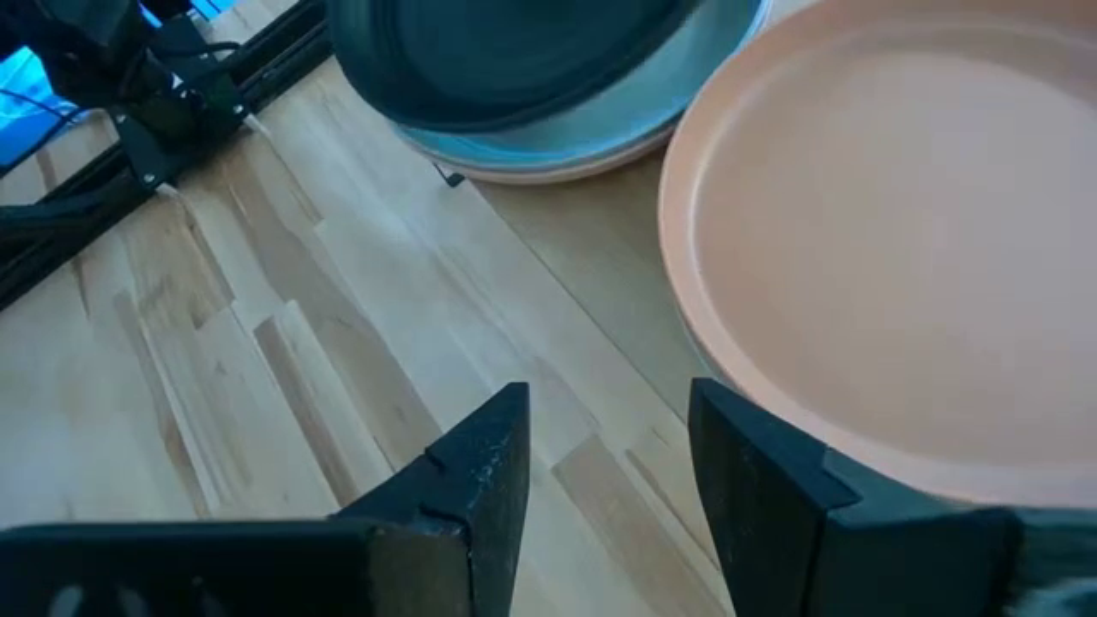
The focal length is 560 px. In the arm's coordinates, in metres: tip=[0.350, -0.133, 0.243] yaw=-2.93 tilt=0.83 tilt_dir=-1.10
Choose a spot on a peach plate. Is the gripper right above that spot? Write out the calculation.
Peach plate: at (907, 223)
Spot straight below the gripper: (690, 512)
Offset right in the image ~ 0.092 m
Offset up in the image ~ 0.080 m
Image right, in the arm's axes = (cos(yaw), sin(yaw)) = (cos(-2.93), sin(-2.93)) = (-0.978, -0.210)
Image up, in the arm's axes = (-sin(yaw), cos(yaw)) = (0.210, -0.978)
Move = offset right * image right + offset up * image up = 0.092 * (-0.978, -0.210) + 0.080 * (0.210, -0.978) = (-0.073, -0.098) m
Target = tip + move = (0.350, -0.133) + (-0.073, -0.098) = (0.277, -0.231) m
Distance to move = sqrt((-0.073)**2 + (-0.098)**2) = 0.122 m
Lined up (within 0.02 m)? 0.122 >= 0.02, so no
